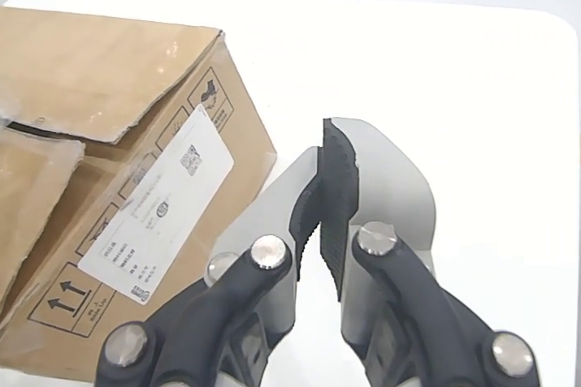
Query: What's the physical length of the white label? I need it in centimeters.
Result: 12.9 centimetres
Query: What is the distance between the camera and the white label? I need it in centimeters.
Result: 26.8 centimetres
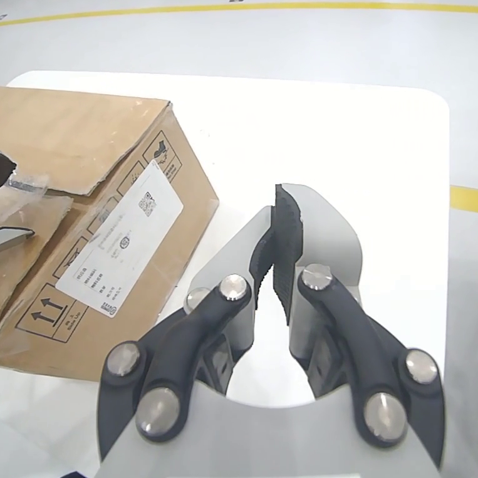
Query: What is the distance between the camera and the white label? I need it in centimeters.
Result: 27.1 centimetres
